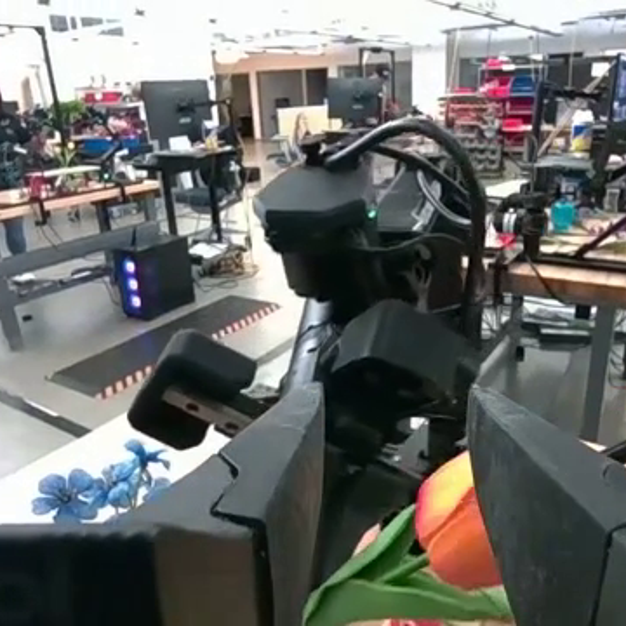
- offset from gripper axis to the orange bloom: 24 mm to the right, then 66 mm down
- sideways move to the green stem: 20 mm to the right
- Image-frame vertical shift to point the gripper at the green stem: down
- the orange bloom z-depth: 157 mm
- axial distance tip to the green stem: 141 mm
